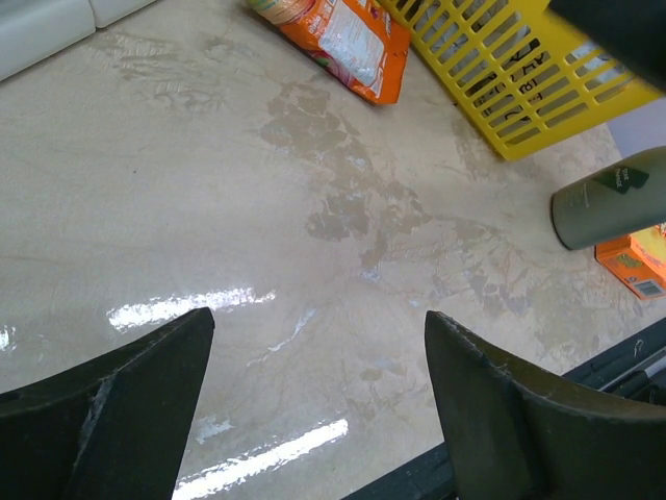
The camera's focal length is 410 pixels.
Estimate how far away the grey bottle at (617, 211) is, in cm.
43.9
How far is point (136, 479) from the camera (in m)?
0.093
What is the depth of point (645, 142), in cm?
65.4
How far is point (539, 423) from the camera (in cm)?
6.6
